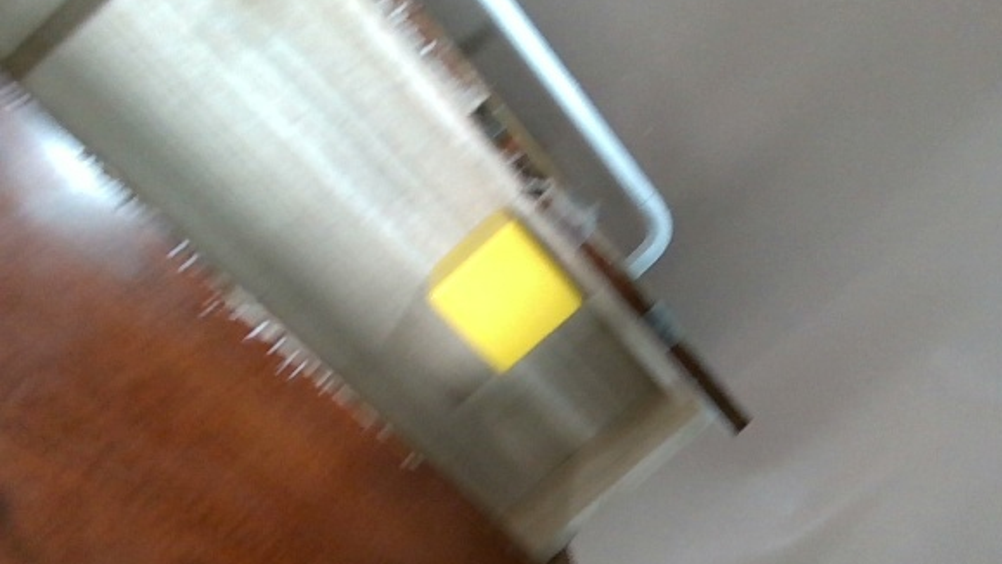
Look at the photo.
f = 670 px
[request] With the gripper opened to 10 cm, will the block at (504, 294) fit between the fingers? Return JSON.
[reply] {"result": true}
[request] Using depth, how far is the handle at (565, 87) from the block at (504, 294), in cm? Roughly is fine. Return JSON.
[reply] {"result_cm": 19}
